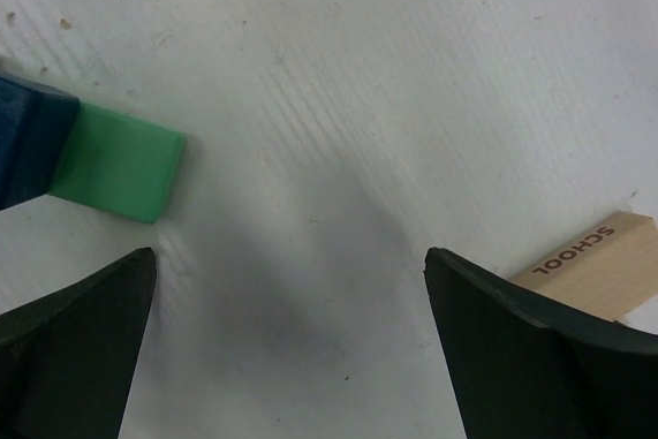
<question>A tight bounding box around the tan block at (603,273) must grow to also include the green block at (119,163). Which side edge has to be pushed outward, the left or right one? Return JSON.</question>
<answer>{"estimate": "left"}</answer>
<question>Which side of the tan block at (603,273), left or right, should a spoon go if it must sit between the tan block at (603,273) and the green block at (119,163) in the picture? Return JSON.</question>
<answer>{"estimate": "left"}</answer>
